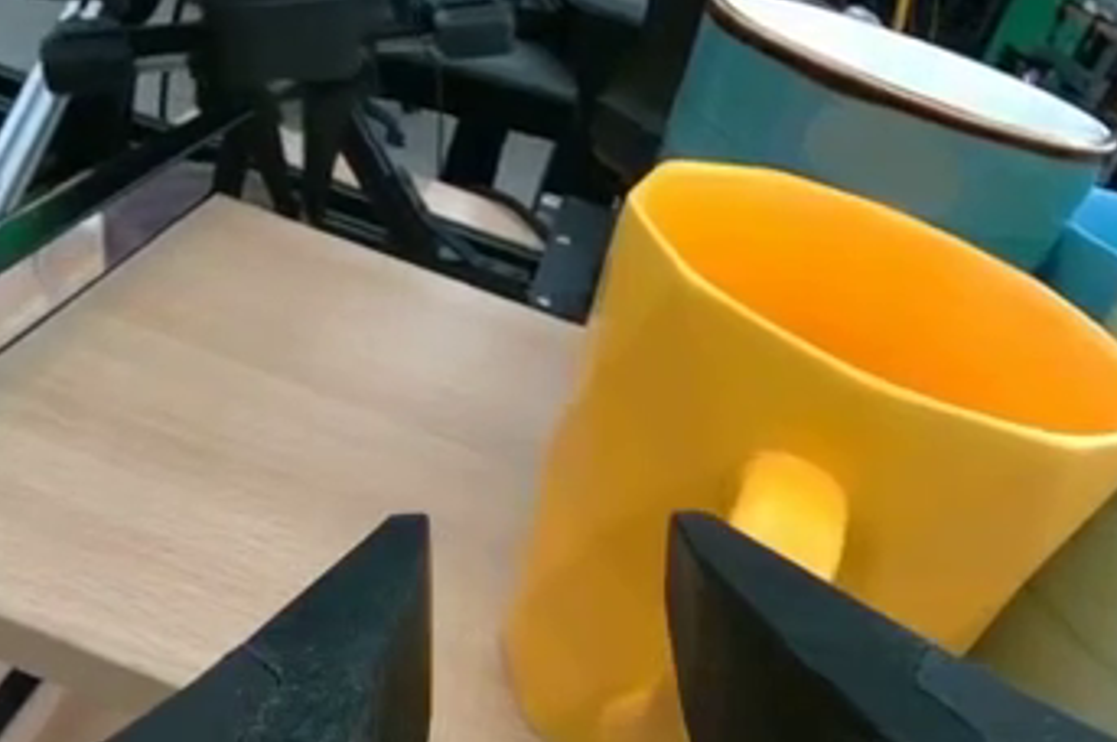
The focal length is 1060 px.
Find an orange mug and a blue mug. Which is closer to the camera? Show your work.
Orange mug: pixel (848, 392), depth ≈ 13.6 cm
Blue mug: pixel (819, 99), depth ≈ 20.6 cm
Comparison: 13.6 < 20.6
Closer to the camera: orange mug
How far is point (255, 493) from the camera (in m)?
0.233
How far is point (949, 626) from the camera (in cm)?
15.8
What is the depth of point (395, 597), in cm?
8.3
